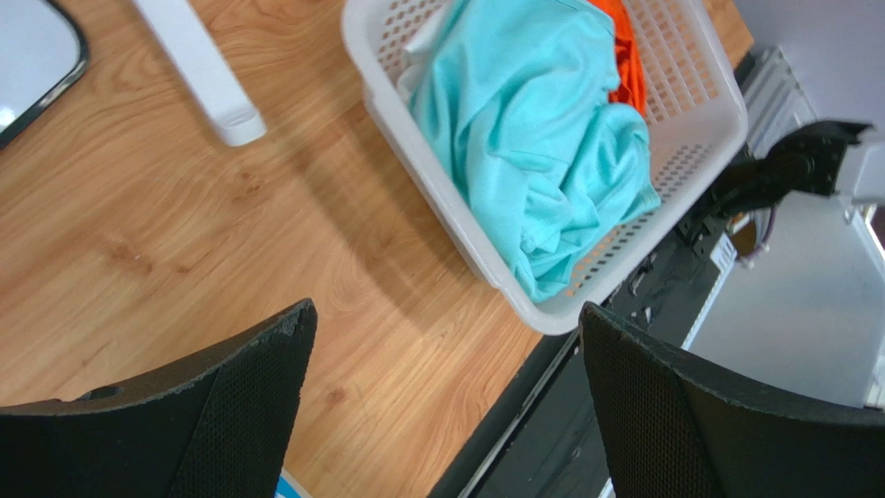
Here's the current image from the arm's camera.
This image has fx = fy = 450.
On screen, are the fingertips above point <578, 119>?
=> No.
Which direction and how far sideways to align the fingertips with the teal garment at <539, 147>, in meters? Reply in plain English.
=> To line the gripper up with the teal garment at <539, 147>, it needs to move 0.064 meters right.
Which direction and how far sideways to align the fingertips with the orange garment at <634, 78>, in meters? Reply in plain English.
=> To line the gripper up with the orange garment at <634, 78>, it needs to move 0.181 meters right.
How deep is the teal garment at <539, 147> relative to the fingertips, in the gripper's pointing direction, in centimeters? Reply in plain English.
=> In the pointing direction, the distance still to close between the jaws and the teal garment at <539, 147> is 18.4 centimeters.
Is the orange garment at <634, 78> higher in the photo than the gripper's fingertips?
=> Yes.
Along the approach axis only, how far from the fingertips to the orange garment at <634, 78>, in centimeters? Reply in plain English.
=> The along-axis distance from the fingertips to the orange garment at <634, 78> works out to 33.5 centimeters.
